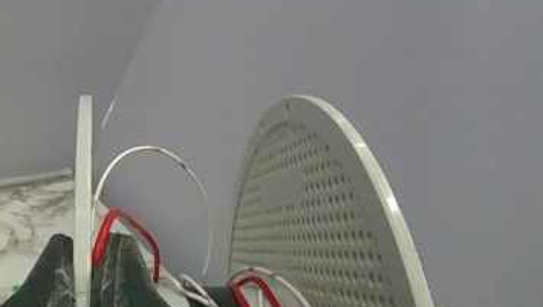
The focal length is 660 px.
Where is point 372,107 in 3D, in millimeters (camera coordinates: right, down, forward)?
(127, -60, 924)

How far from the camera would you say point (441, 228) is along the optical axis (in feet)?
2.925

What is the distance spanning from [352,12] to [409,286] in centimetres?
81.5

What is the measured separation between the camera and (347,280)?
0.173 metres

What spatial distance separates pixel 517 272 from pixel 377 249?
74.7cm

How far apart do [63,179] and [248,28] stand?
429 mm

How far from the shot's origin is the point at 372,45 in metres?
0.917

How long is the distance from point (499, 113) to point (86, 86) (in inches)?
24.52

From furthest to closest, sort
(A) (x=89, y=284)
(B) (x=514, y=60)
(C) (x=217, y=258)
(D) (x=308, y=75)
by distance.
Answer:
(C) (x=217, y=258), (D) (x=308, y=75), (B) (x=514, y=60), (A) (x=89, y=284)

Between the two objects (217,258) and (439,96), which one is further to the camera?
(217,258)

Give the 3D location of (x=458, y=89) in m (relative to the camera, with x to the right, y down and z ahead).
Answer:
(0.219, -0.077, 0.868)

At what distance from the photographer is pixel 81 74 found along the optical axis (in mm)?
1060

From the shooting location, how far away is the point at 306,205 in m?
0.198

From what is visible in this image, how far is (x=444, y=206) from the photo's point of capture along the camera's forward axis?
2.914 ft

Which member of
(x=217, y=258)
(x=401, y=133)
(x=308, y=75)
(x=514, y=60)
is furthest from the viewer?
(x=217, y=258)

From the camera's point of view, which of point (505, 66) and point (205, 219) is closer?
point (505, 66)

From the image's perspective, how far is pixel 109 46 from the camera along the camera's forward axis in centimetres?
107.1

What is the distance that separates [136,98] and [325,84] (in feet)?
1.175

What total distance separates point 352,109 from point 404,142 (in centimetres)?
8.3

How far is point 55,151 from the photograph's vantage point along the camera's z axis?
1130 mm

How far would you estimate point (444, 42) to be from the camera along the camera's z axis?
87.0cm

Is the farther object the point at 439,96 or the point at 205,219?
the point at 205,219

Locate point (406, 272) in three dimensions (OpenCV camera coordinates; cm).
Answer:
(2.7, 2.5, 14.8)
